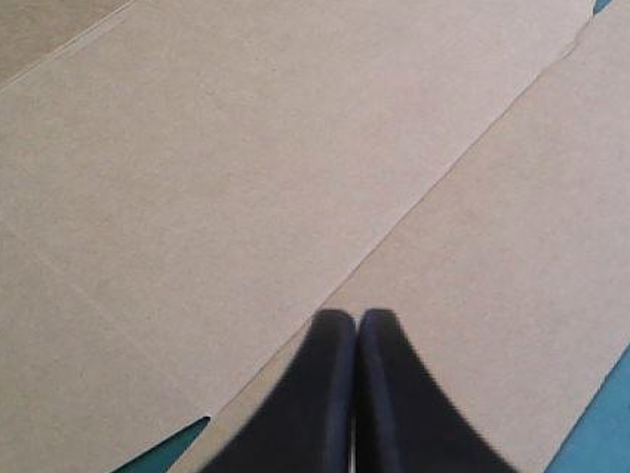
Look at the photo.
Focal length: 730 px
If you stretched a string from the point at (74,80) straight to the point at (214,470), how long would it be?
0.318 metres

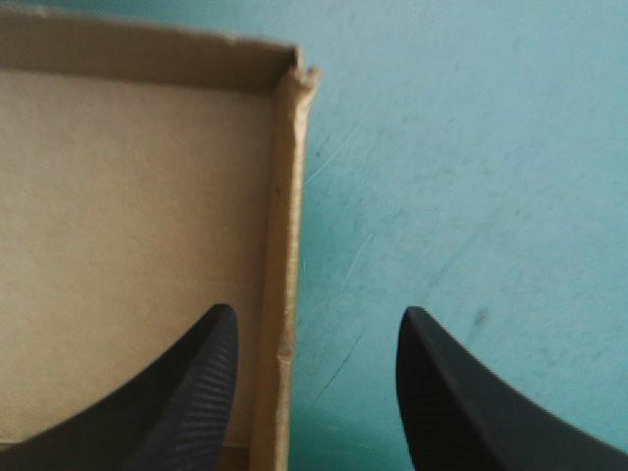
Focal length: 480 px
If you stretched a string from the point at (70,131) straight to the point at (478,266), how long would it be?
0.200 metres

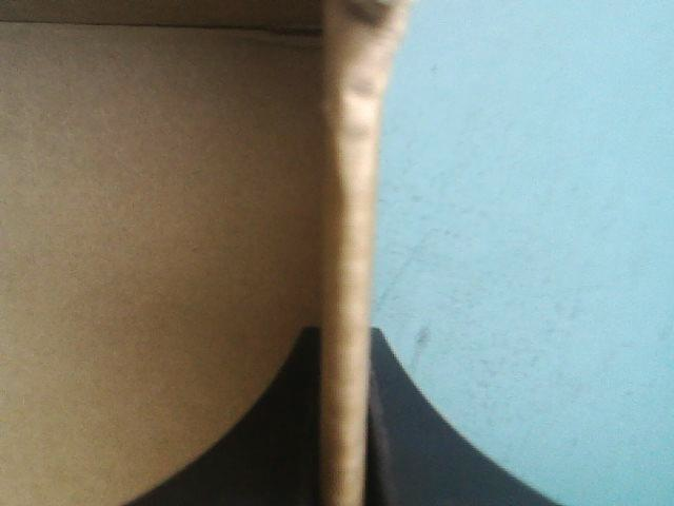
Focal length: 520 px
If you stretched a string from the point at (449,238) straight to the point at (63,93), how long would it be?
0.202 metres

